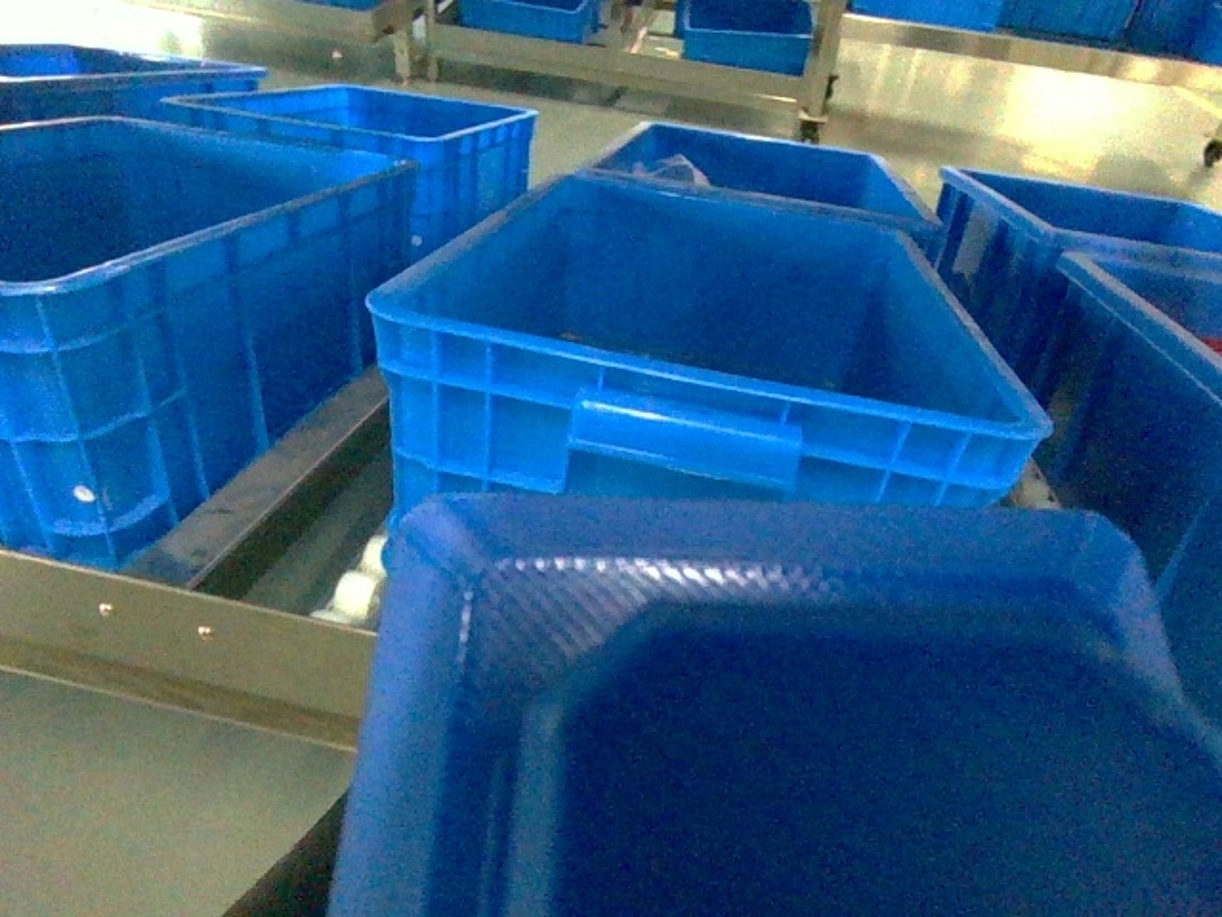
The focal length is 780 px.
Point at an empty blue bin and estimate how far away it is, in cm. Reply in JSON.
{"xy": [688, 409], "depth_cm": 34.8}
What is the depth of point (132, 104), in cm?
93.2
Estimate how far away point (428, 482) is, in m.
0.402
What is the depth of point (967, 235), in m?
0.945
